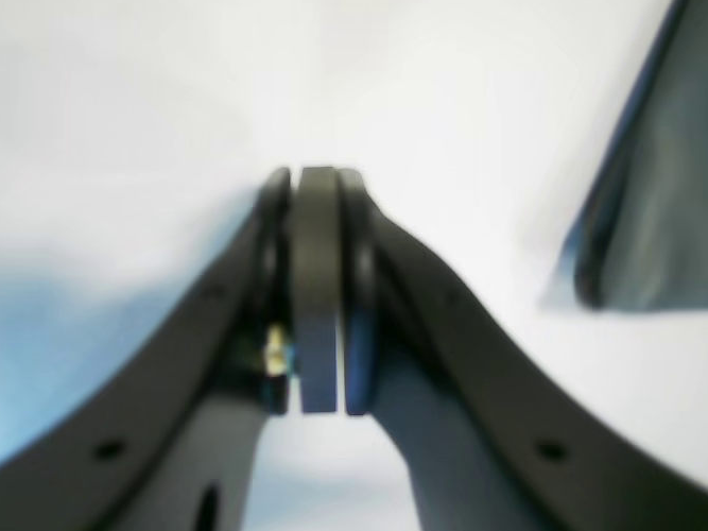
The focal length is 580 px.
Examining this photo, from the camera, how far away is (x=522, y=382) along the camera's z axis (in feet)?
0.226

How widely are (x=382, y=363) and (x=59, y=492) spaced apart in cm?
5.2

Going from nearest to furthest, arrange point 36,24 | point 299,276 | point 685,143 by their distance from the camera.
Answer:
point 299,276 → point 36,24 → point 685,143

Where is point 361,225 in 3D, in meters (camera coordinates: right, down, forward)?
(0.001, -0.006, 0.094)

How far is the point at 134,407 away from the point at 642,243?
0.213 metres

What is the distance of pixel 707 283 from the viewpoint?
9.85 inches

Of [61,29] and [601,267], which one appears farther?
[601,267]

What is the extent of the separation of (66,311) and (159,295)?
0.026 meters

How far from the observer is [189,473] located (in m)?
0.065

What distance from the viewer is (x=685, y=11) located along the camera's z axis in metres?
0.190

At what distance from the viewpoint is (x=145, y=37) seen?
136mm

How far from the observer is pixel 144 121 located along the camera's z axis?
0.146 metres

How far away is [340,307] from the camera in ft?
0.303

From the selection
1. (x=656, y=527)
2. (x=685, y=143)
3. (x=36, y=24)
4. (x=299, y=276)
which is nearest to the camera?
(x=656, y=527)

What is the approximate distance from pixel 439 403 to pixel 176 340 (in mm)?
34

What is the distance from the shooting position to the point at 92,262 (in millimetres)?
158

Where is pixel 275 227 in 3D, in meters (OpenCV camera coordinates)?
(-0.013, -0.006, 0.097)

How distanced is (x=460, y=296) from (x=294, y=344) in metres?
0.028

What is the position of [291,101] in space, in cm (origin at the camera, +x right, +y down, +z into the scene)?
(-1.7, -4.4, 15.4)

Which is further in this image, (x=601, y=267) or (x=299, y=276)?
(x=601, y=267)

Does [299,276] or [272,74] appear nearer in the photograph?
[299,276]

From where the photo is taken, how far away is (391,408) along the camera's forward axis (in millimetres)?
95

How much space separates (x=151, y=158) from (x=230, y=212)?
26mm
